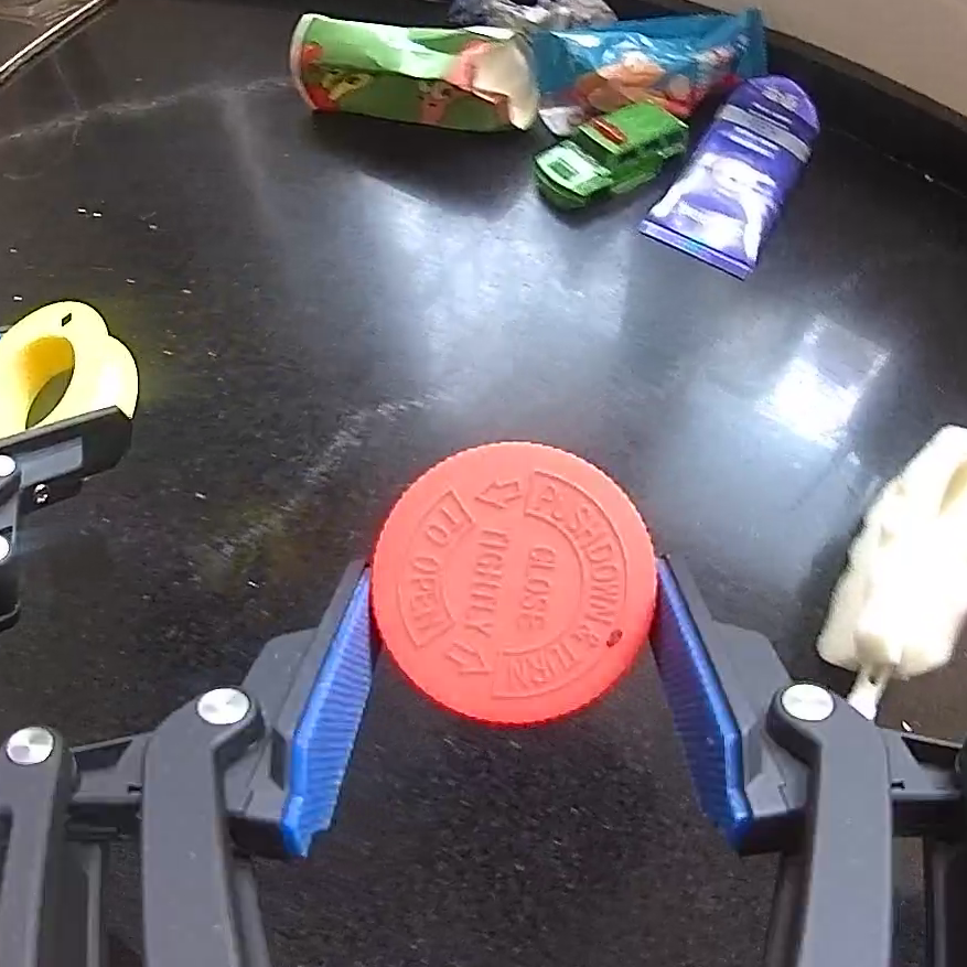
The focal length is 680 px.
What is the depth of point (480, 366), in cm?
26.6
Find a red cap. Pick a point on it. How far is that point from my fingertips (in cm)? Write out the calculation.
Where the fingertips would meet: pixel (523, 598), depth ≈ 12.9 cm
Red cap: pixel (513, 597), depth ≈ 11.3 cm
Forward = object depth − fingertip depth = 11.3 − 12.9 = -1.6 cm
Right of the fingertips ≈ -0.2 cm
Down from the fingertips ≈ -0.5 cm
Distance = √(forward² + right² + down²) = √((-1.6)² + (-0.2)² + (-0.5)²) = 1.7 cm
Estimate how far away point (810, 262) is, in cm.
29.2
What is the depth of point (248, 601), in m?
0.220
